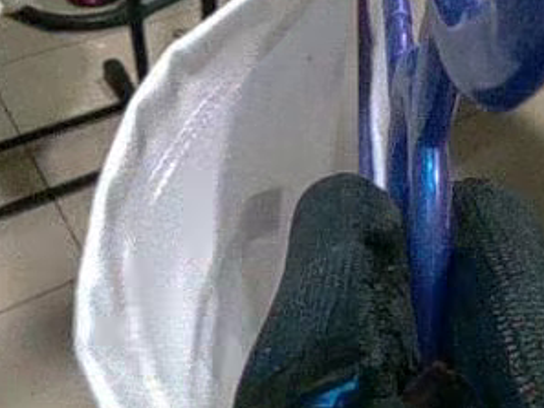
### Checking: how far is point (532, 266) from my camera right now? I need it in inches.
Around 3 in.

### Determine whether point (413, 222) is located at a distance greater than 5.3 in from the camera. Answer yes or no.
No

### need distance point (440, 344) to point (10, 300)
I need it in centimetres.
About 117 cm apart.

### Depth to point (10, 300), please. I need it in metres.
1.16 m from the camera.

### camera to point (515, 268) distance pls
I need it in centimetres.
Looks like 7 cm.

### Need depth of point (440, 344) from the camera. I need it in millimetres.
70 mm or so.

